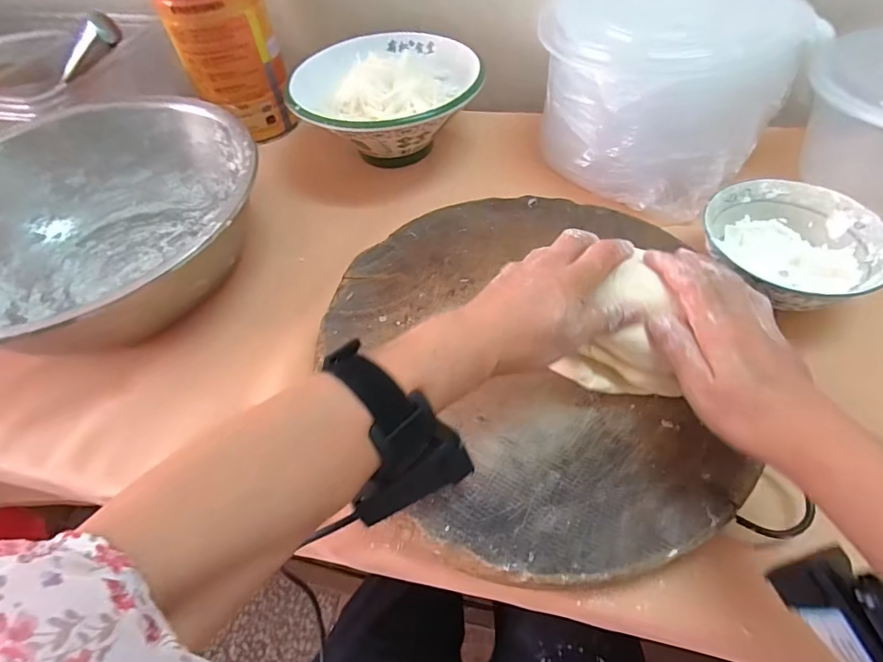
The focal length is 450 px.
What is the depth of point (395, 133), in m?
0.524
